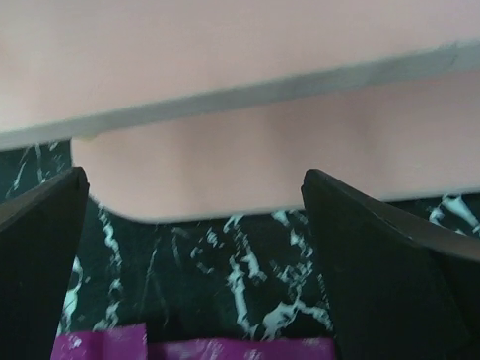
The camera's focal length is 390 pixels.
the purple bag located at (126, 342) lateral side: left
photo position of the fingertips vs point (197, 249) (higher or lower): higher
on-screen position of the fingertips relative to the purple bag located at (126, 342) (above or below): above
